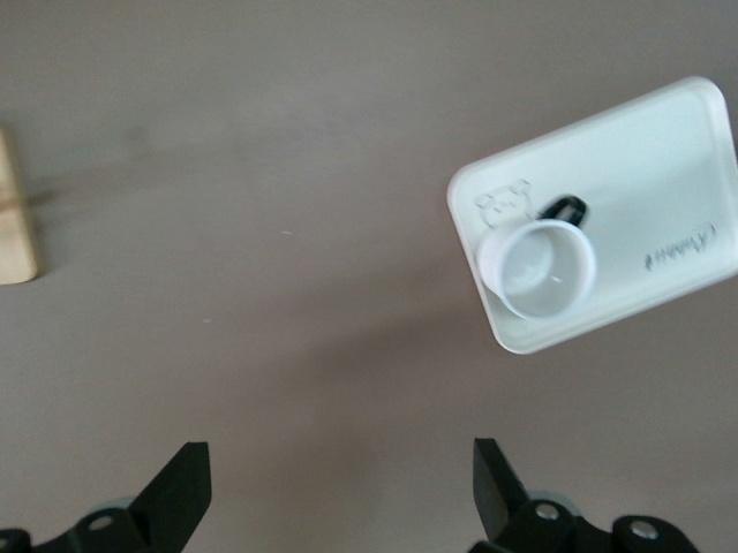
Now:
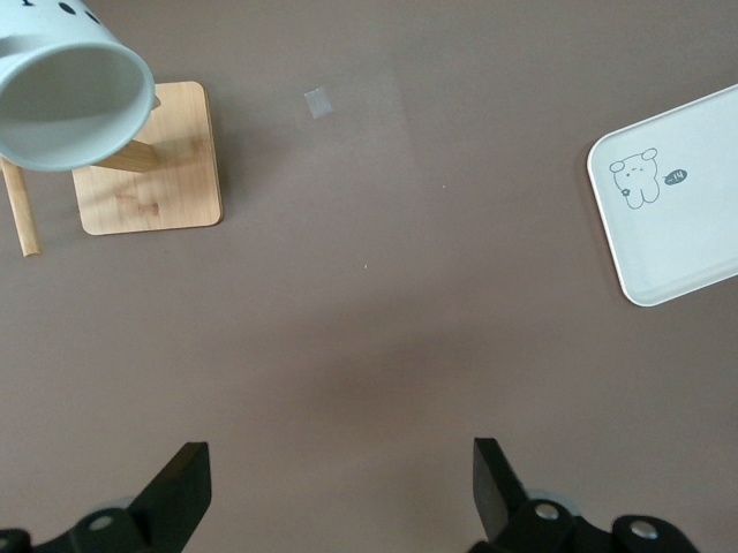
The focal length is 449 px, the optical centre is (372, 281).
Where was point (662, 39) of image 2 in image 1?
[523, 60]
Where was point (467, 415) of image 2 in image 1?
[336, 472]
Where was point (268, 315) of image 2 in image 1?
[105, 375]
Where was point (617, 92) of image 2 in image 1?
[477, 119]
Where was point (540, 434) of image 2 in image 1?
[417, 489]
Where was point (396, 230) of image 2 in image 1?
[238, 279]
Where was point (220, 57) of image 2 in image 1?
[17, 91]
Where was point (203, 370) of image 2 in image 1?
[38, 436]
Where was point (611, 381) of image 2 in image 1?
[492, 431]
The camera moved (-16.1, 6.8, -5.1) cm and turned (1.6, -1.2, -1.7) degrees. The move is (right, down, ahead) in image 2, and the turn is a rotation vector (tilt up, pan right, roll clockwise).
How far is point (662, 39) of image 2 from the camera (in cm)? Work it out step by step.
In image 1: (523, 60)
Lens distortion: small
Without the rotation = (523, 60) rotated by (-1.6, 1.2, 1.7) degrees = (538, 78)
Parallax in x = 538 − 662 = -124 px
Pixels from centre = 538 − 372 = 166 px
Depth = (focal length × move right − pixels from centre × move ahead) / parallax = (449 × (-16.1) − 166 × (-5.1)) / (-124) = (-7228.9 − (-846.6)) / (-124) = -6382.3 / (-124) = 51.5 cm
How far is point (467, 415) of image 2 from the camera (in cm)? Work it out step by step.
In image 1: (336, 472)
Lens distortion: small
Without the rotation = (336, 472) rotated by (-1.6, 1.2, 1.7) degrees = (339, 486)
Parallax in x = 339 − 467 = -128 px
Pixels from centre = 339 − 372 = -33 px
Depth = (focal length × move right − pixels from centre × move ahead) / parallax = (449 × (-16.1) − (-33) × (-5.1)) / (-128) = (-7228.9 − 168.3) / (-128) = -7397.2 / (-128) = 57.8 cm
